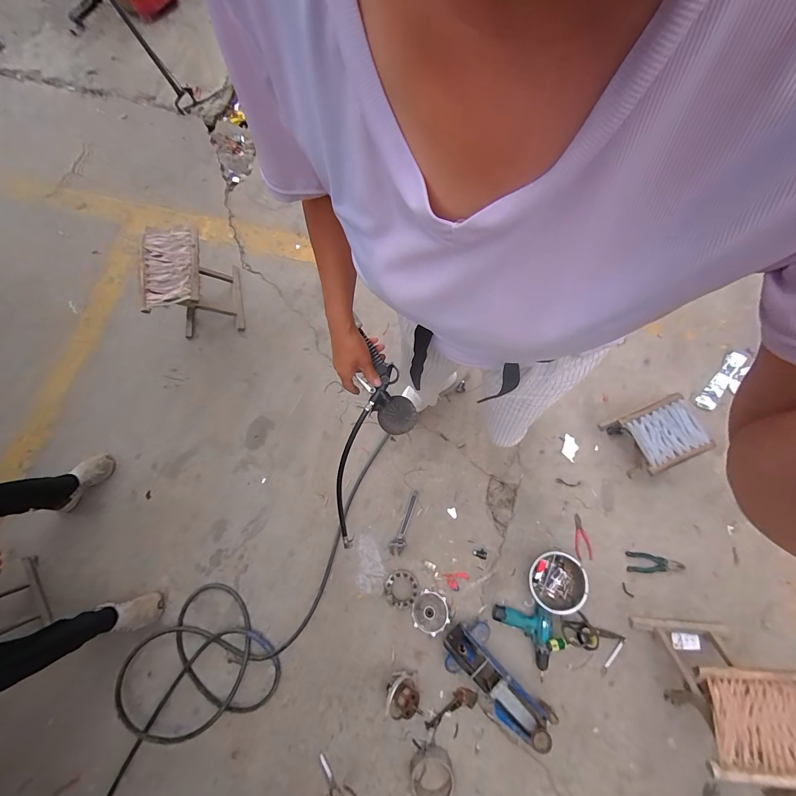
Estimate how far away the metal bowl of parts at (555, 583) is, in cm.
117.9
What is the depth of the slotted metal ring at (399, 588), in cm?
120.7
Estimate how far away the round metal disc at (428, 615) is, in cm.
118.7
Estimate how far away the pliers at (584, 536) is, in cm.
123.3
